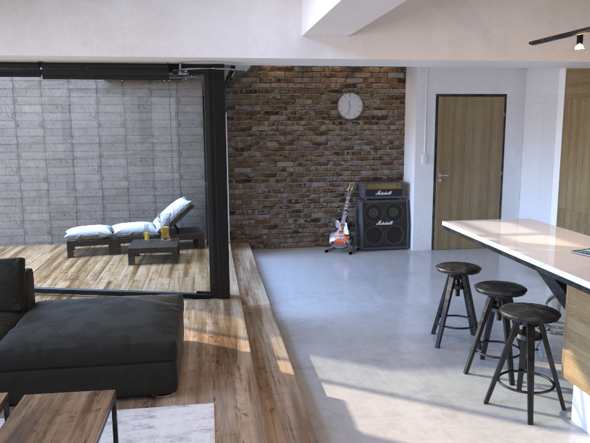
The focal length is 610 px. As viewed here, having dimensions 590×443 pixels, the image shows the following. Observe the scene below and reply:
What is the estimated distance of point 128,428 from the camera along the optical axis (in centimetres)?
317

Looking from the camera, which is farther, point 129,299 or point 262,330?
point 262,330

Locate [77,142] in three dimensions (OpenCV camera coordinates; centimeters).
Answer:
(-195, -71, 553)

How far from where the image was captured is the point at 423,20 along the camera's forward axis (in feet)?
16.0

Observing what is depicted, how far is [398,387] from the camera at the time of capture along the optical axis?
4116 millimetres

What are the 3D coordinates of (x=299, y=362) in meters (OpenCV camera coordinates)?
(0.03, 1.05, 4.56)

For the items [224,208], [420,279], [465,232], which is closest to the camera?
[465,232]

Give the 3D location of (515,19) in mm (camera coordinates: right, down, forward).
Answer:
(1793, -1644, 4967)

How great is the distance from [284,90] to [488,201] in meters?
3.22

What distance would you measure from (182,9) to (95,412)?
3.11m

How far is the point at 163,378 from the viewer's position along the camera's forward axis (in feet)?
11.5

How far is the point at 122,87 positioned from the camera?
5383mm

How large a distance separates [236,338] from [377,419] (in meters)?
1.27

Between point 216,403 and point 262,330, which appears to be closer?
point 216,403

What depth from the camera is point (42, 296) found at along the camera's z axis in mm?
5762

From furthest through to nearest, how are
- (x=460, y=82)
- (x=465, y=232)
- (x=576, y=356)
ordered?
(x=460, y=82)
(x=465, y=232)
(x=576, y=356)

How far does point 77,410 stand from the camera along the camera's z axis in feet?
8.59

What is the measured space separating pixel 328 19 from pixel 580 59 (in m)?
2.43

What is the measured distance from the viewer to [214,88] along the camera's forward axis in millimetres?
5211

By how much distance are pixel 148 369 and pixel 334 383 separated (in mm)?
1333

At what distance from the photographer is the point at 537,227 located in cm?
498

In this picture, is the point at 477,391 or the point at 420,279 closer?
the point at 477,391

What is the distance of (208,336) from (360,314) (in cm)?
169
